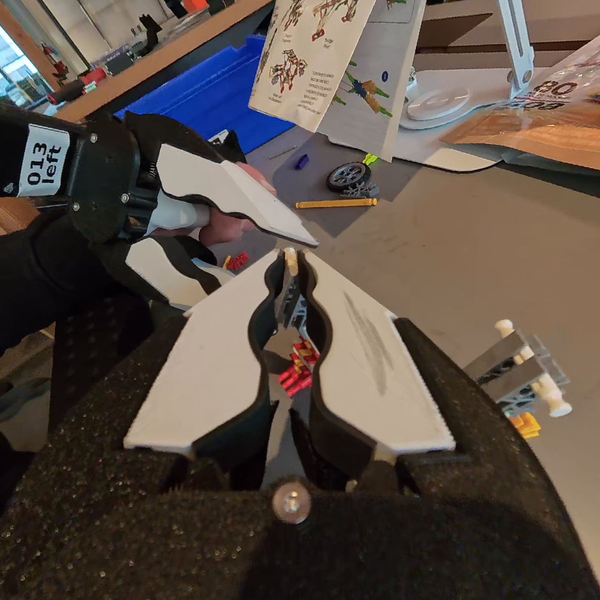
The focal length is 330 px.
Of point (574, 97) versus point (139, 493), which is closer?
point (139, 493)

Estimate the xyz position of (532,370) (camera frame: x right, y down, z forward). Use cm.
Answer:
(7.2, 2.2, 10.6)

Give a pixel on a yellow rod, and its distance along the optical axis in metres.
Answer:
[336, 203], 0.320 metres

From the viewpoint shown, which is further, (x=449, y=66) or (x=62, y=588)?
(x=449, y=66)

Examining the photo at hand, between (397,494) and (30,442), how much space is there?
0.47 meters

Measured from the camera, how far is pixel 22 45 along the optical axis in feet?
11.76

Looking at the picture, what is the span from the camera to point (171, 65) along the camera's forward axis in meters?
0.76

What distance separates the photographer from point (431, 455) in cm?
6.4

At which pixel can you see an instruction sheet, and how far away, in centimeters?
[327,19], 21.6 centimeters

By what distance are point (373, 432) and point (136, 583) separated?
0.04 metres

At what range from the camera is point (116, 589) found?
0.04 m

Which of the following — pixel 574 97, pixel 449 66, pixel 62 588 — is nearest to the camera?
pixel 62 588

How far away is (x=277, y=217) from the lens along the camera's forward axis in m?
0.16

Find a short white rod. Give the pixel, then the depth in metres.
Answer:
(290, 261), 0.136 metres

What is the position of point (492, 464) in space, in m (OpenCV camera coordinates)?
(0.035, 0.030, 0.062)

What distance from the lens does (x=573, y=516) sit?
5.36 inches

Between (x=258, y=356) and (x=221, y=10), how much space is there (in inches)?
37.67

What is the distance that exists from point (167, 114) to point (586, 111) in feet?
1.40

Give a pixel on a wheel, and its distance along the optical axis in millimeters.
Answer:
[349, 174], 343 millimeters

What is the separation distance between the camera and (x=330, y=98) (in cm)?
20.6

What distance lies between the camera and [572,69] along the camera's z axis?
1.015ft
